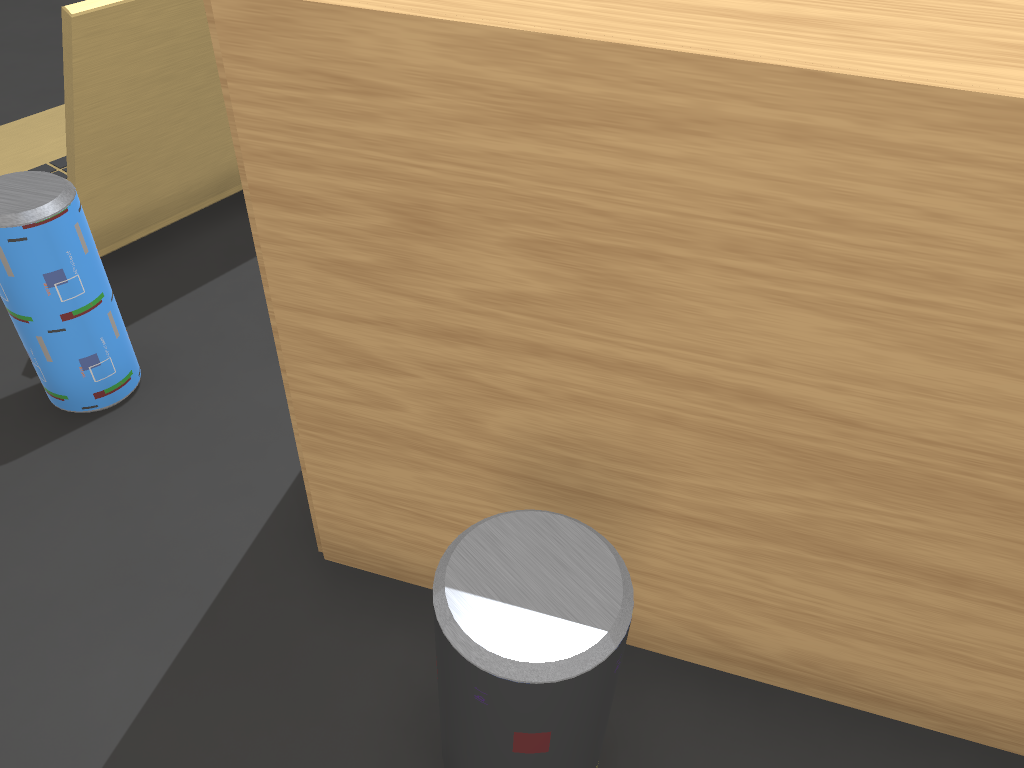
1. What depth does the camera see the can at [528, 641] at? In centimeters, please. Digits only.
25.1
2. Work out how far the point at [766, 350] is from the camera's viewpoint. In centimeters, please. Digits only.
25.9
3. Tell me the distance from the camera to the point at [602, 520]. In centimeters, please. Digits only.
33.5
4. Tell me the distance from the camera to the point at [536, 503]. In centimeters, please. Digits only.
34.1
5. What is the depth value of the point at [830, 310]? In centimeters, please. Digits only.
24.4
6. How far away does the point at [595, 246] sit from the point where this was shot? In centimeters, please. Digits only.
25.3
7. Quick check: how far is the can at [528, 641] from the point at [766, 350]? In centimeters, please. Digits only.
11.7
